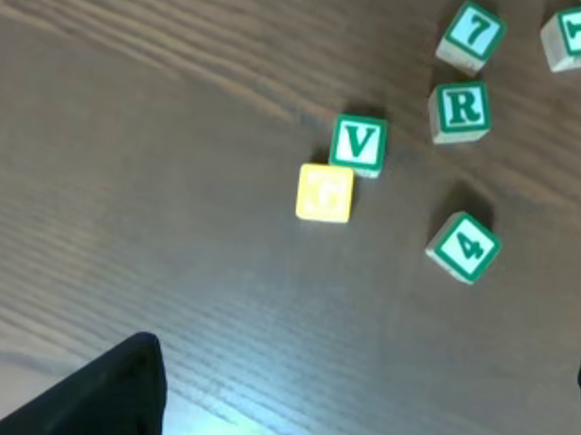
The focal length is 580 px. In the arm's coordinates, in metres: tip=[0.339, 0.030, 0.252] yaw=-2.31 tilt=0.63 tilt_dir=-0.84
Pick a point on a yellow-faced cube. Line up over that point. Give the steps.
Yellow-faced cube: at (323, 180)
Where the gripper would land: (334, 292)
Offset right in the picture ≈ -0.008 m
Offset up in the picture ≈ 0.063 m
Picture right, in the arm's axes = (cos(yaw), sin(yaw)) = (cos(-2.31), sin(-2.31)) = (-0.674, -0.739)
Picture up, in the arm's axes = (-sin(yaw), cos(yaw)) = (0.739, -0.674)
Move = offset right × picture right + offset up × picture up = -0.008 × (-0.674, -0.739) + 0.063 × (0.739, -0.674) = (0.052, -0.037) m
New position = tip + move = (0.339, 0.030) + (0.052, -0.037) = (0.391, -0.007) m
Length of the move = √(0.052² + (-0.037)²) = 0.064 m
Already lined up (within 0.02 m)? 0.064 ≥ 0.02, so no
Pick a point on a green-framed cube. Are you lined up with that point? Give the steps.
Green-framed cube: at (359, 141)
Where the gripper would land: (334, 292)
Offset right in the picture ≈ 0.012 m
Offset up in the picture ≈ 0.087 m
Picture right, in the arm's axes = (cos(yaw), sin(yaw)) = (cos(-2.31), sin(-2.31)) = (-0.674, -0.739)
Picture up, in the arm's axes = (-sin(yaw), cos(yaw)) = (0.739, -0.674)
Move = offset right × picture right + offset up × picture up = 0.012 × (-0.674, -0.739) + 0.087 × (0.739, -0.674) = (0.056, -0.068) m
New position = tip + move = (0.339, 0.030) + (0.056, -0.068) = (0.395, -0.038) m
Length of the move = √(0.056² + (-0.068)²) = 0.088 m
Lined up (within 0.02 m)? 0.088 ≥ 0.02, so no
